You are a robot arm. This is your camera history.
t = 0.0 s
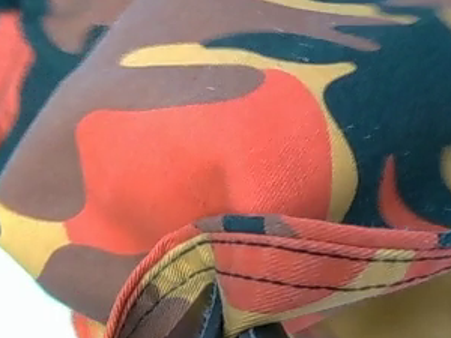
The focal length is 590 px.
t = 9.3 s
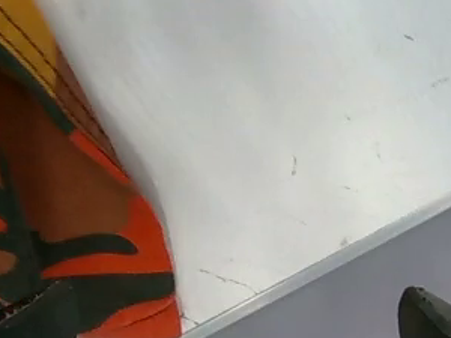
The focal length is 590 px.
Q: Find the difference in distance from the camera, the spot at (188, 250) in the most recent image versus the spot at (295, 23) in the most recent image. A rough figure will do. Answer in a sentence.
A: The offset in depth of the spot at (188, 250) in the most recent image relative to the spot at (295, 23) in the most recent image is 0.05 m.
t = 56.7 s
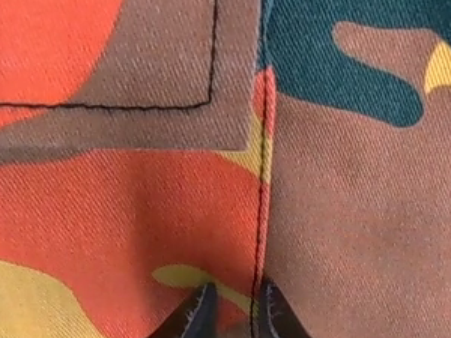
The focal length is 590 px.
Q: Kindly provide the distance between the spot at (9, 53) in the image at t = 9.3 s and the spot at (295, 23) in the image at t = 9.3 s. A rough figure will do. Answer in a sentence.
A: From the spot at (9, 53) in the image at t = 9.3 s to the spot at (295, 23) in the image at t = 9.3 s it is 0.09 m.
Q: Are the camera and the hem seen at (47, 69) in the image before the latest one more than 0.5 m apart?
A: No.
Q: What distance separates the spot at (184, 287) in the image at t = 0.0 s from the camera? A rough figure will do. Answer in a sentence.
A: From the look of it, the spot at (184, 287) in the image at t = 0.0 s is 0.13 m from the camera.
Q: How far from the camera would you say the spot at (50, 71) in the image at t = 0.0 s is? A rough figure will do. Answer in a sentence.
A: From where the picture was taken, the spot at (50, 71) in the image at t = 0.0 s is about 0.25 m away.
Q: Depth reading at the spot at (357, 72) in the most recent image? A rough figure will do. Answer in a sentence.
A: The spot at (357, 72) in the most recent image appears at a camera distance of 0.12 m.
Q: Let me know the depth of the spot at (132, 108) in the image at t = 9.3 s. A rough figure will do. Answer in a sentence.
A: The photo places the spot at (132, 108) in the image at t = 9.3 s at a depth of 0.22 m.
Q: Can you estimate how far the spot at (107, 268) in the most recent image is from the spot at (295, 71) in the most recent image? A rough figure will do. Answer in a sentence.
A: As the crow flies, the spot at (295, 71) in the most recent image to the spot at (107, 268) in the most recent image is 0.06 m.
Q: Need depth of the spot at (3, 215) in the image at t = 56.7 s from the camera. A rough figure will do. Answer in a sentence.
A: From the lens, the spot at (3, 215) in the image at t = 56.7 s is about 0.12 m away.
